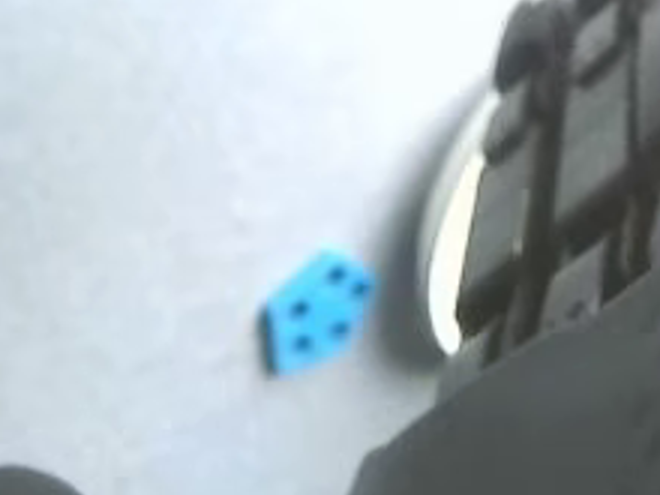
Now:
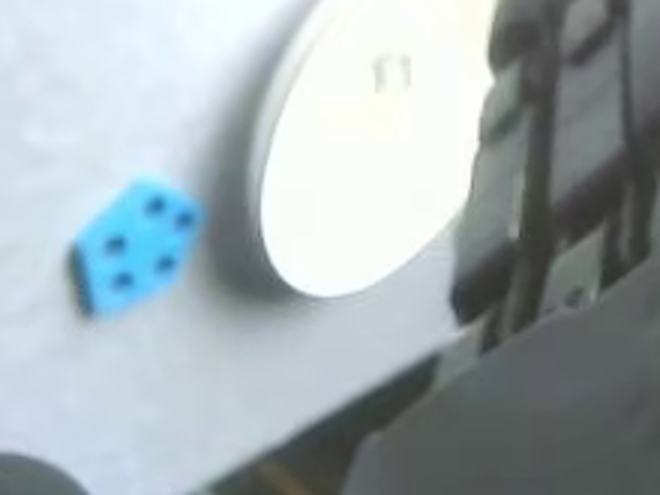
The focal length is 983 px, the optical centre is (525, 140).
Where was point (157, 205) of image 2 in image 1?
[337, 274]
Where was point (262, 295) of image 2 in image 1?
[425, 364]
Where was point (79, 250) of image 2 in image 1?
[268, 312]
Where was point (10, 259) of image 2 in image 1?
[210, 317]
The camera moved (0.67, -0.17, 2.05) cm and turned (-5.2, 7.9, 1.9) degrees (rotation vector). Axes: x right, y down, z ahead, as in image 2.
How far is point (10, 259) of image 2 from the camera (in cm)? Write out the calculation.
Match in image 1: (210, 317)
Lens distortion: small
Without the rotation = (210, 317) rotated by (5.2, -7.9, -1.9) degrees = (63, 246)
Disparity in x = 63 - 10 = 53 px
Pixels from centre = 63 - 525 = -462 px
Depth = (focal length * move right - pixels from centre * move ahead) / disparity = (983 * 0.67 - (-462) * 2.05) / 53 = (658.61 - (-947.1)) / 53 = 1605.71 / 53 = 30.3 cm
